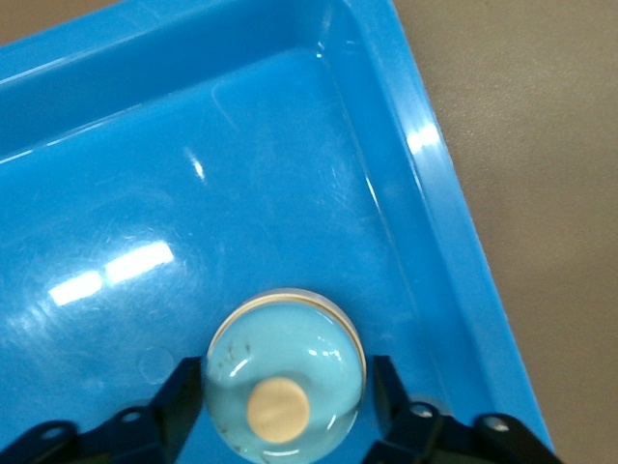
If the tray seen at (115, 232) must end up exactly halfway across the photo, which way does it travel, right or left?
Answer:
right
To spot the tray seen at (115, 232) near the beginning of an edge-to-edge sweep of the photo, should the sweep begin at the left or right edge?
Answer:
left
